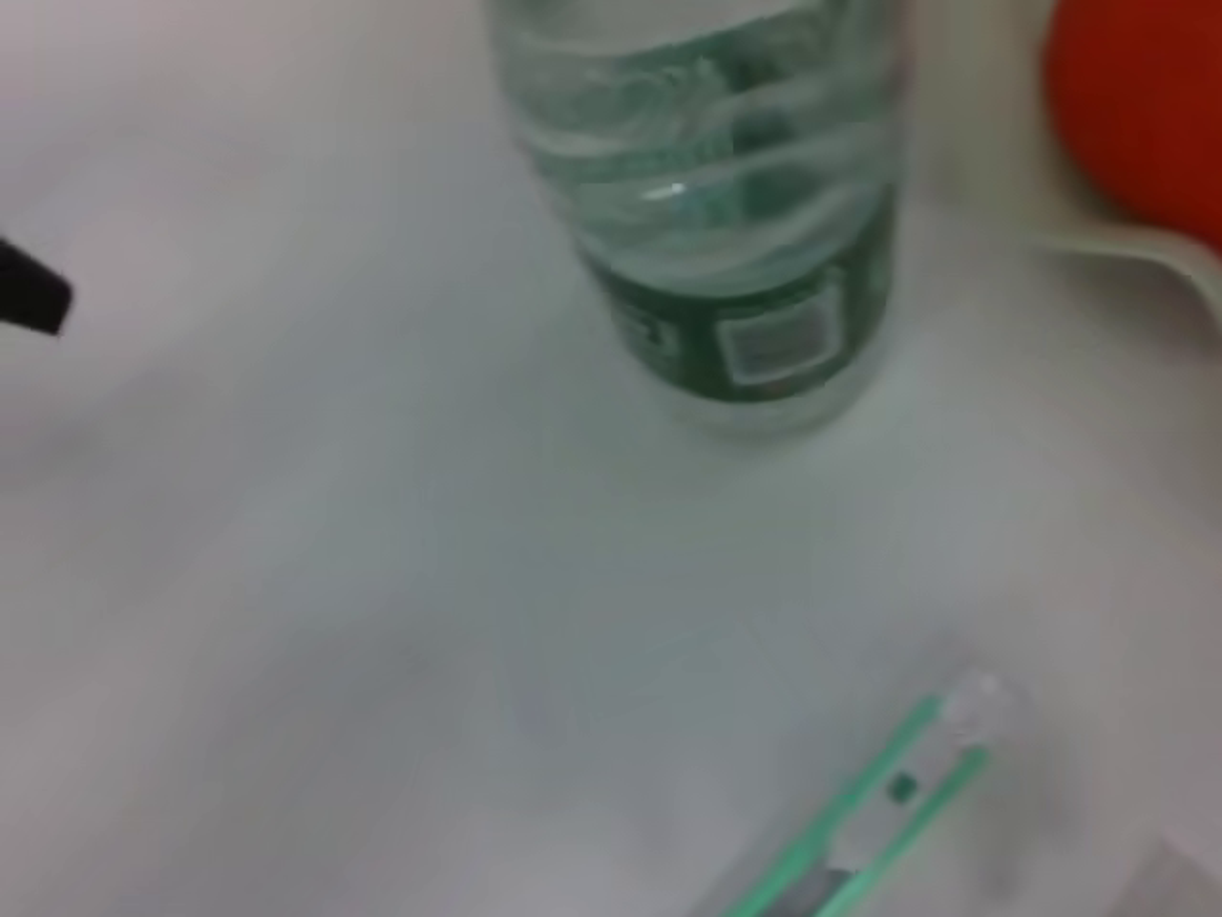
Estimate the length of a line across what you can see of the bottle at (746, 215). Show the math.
Real span ≈ 5.4 cm
Endpoints: (558, 215), (894, 215)
Span in pixels = 894 − 558 = 336 px
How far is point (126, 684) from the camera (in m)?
0.265
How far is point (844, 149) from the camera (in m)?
0.160
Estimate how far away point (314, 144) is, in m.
0.299
